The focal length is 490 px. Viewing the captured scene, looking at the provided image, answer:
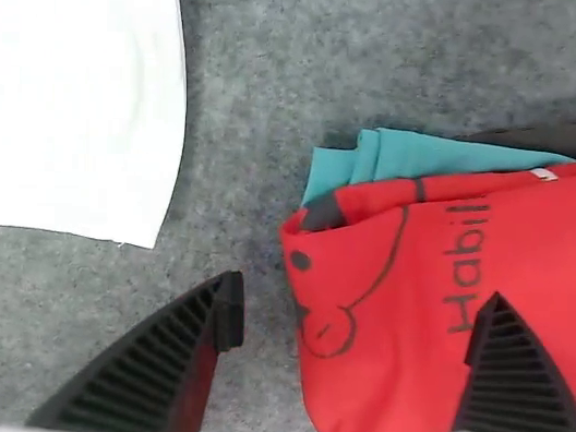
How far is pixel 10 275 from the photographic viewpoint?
0.796ft

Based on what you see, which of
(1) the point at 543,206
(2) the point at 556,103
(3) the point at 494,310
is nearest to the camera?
(3) the point at 494,310

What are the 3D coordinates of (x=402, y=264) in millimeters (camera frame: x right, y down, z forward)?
(50, 21, 218)

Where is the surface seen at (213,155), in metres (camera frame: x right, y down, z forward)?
(-0.037, -0.030, 0.241)

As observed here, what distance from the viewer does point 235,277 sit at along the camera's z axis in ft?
0.426

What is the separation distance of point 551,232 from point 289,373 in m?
0.152

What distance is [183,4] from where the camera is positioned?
0.223 m

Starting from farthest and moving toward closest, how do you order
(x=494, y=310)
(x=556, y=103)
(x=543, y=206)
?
(x=556, y=103) > (x=543, y=206) > (x=494, y=310)

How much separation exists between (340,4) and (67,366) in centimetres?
22.9

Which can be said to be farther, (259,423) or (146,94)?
(259,423)

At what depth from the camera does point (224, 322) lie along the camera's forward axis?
0.119 metres

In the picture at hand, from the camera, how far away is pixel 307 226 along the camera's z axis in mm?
212

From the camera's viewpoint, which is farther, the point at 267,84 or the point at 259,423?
the point at 259,423

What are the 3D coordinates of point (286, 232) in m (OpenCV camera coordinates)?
(-0.001, 0.007, 0.214)

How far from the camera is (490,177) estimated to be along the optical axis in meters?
0.220

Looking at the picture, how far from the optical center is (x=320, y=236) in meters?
0.207

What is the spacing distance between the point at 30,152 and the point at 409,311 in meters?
0.190

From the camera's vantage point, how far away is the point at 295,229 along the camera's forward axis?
0.711 ft

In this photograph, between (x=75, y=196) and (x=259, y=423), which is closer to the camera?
(x=75, y=196)

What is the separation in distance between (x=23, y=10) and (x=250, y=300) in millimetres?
175

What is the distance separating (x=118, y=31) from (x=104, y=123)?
43 millimetres

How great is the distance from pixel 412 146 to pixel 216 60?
9.9 cm

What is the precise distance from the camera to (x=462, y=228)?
0.218m
